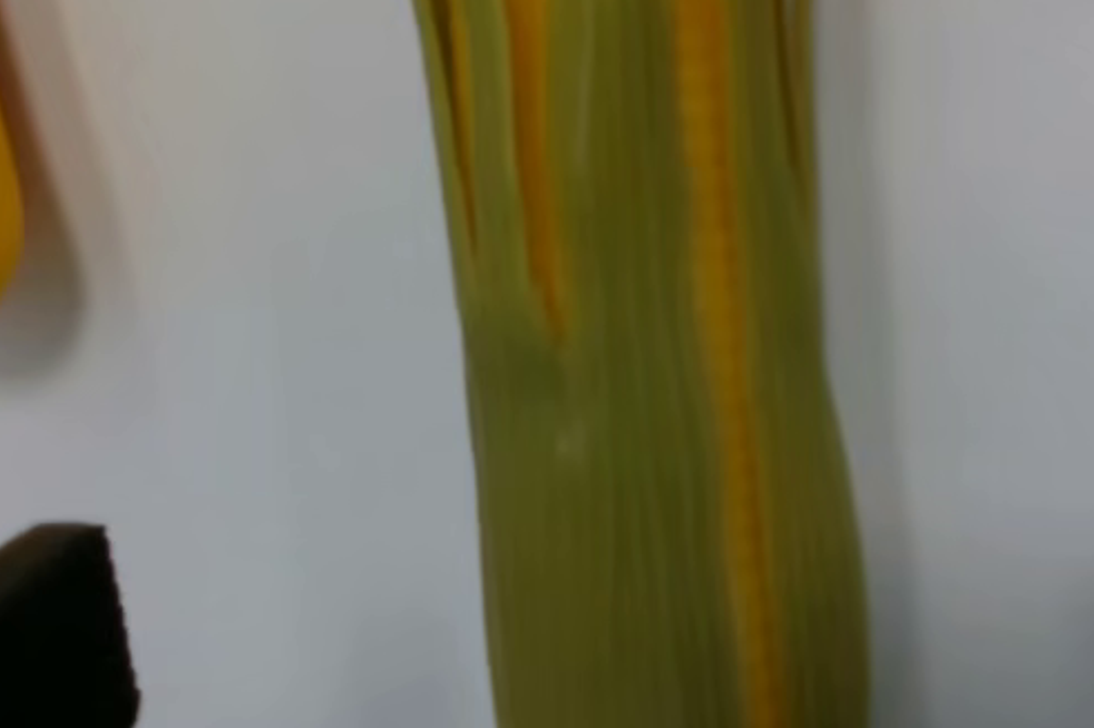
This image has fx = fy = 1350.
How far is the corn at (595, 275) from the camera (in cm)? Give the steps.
Real size ≈ 4.1 cm
Opposite edges: (457, 296), (817, 243)
Size in the image = √((817 − 457)² + (296 − 243)²) = 364 px
Distance = focal length × real size / size in the image = 1350 × 4.1 / 364 = 15.2 cm
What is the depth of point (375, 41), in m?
0.197
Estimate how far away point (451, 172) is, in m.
0.154
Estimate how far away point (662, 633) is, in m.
0.145
